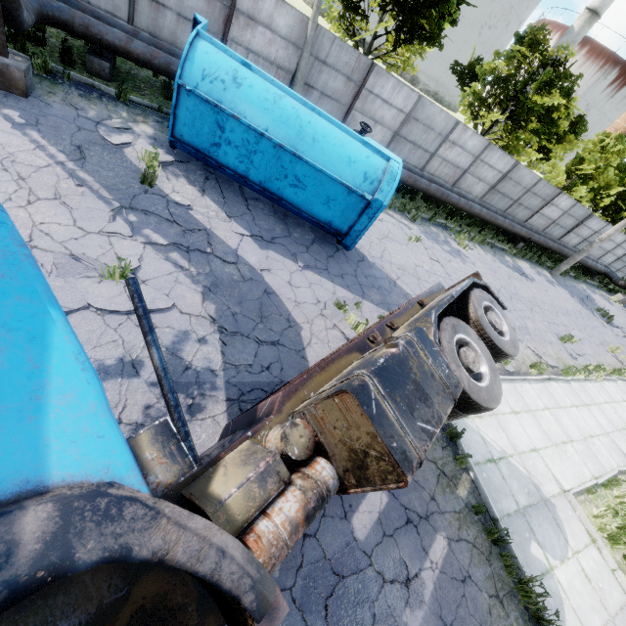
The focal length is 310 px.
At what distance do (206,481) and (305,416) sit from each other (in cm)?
90

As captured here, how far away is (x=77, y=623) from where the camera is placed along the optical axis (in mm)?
1420

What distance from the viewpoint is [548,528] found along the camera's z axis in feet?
21.9

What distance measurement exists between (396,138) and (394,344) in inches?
652

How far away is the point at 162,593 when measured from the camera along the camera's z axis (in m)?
1.63

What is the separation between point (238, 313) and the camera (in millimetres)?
6250

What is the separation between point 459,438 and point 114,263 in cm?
748

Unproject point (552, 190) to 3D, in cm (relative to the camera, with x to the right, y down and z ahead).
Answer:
(1655, -849, 2166)

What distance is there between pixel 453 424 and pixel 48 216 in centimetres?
904

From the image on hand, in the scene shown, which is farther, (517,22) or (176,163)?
(517,22)

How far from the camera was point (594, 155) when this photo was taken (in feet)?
79.1

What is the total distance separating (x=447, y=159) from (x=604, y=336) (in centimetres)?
1376

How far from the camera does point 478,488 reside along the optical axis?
6.36 m

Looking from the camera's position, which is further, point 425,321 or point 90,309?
point 90,309

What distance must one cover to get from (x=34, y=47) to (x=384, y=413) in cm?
1306

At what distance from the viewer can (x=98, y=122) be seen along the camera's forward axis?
7.89 metres

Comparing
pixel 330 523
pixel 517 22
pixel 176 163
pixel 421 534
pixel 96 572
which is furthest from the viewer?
pixel 517 22

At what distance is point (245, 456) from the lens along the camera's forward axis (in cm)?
235

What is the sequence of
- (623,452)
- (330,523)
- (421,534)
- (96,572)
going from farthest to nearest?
(623,452), (421,534), (330,523), (96,572)

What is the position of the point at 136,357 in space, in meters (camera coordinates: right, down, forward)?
(-2.69, 0.68, 4.77)

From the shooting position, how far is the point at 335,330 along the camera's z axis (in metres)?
7.34

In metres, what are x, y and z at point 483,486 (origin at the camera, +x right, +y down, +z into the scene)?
(3.46, 3.52, 6.34)

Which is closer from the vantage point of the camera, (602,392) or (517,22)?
(602,392)
